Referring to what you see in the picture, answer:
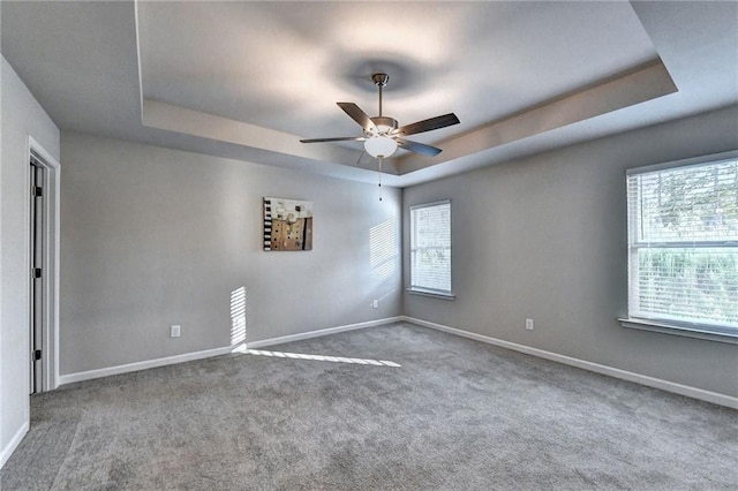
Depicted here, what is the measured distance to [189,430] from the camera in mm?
2416

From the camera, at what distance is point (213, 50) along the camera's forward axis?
240cm

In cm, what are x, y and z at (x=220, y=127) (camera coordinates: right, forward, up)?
(-154, 363, 123)

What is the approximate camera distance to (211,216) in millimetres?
4145

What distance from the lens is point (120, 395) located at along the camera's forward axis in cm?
299

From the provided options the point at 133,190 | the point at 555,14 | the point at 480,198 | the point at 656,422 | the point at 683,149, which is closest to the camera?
the point at 555,14

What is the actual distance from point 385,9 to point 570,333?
3.63 meters

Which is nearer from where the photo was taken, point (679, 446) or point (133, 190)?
point (679, 446)

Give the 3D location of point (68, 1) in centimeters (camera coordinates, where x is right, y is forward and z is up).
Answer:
(-142, 165, 115)

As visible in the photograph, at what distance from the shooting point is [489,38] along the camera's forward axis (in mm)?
2295

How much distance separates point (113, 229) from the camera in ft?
11.7

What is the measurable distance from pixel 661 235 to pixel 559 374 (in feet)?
5.27

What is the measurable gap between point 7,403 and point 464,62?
148 inches

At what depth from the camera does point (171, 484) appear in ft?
6.08

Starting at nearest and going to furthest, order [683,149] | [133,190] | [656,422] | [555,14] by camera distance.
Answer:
[555,14]
[656,422]
[683,149]
[133,190]

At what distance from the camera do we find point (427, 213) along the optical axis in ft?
18.6

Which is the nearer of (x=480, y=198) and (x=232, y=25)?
(x=232, y=25)

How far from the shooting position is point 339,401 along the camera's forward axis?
2887mm

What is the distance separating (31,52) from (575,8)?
3.18 m

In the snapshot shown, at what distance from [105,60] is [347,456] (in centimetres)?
286

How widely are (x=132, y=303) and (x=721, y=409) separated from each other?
5362mm

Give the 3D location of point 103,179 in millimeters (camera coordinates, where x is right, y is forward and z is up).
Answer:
(-2663, 3496, 664)

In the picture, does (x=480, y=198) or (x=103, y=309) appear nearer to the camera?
(x=103, y=309)
